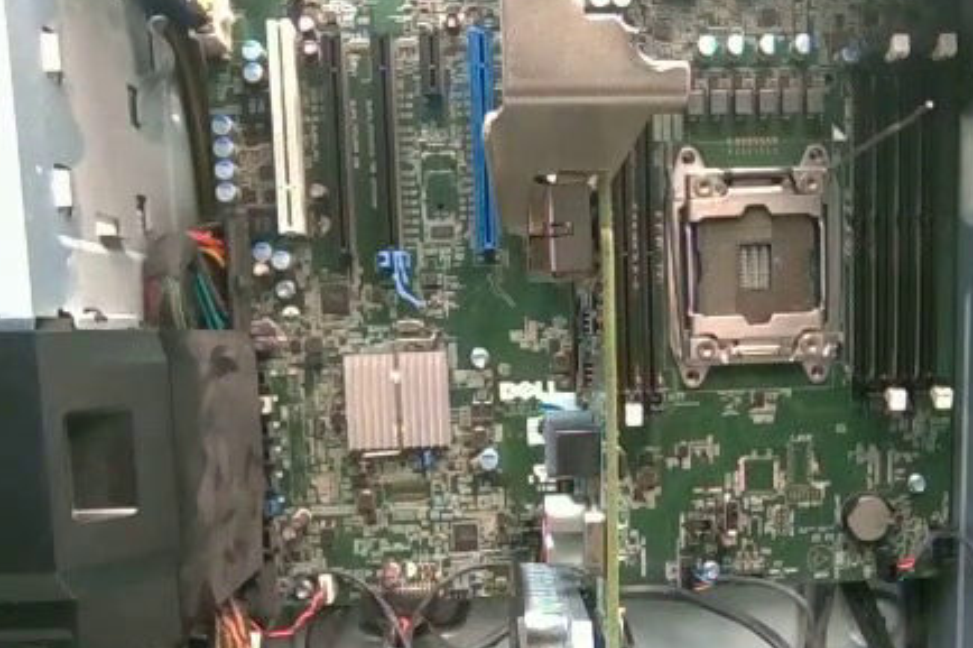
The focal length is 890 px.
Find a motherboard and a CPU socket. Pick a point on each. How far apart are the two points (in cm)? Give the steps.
Motherboard: pixel (781, 216), depth ~ 38.1 cm
CPU socket: pixel (756, 261), depth ~ 38.3 cm
Difference across the image ~ 2.2 cm
Depth difference = 38.3 - 38.1 = 0.2 cm
Distance = sqrt(difference across the image**2 + depth difference**2) = sqrt(2.2**2 + 0.2**2) = 2.2 cm
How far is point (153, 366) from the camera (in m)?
0.264
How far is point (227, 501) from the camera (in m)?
0.317
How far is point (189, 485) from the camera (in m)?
0.285
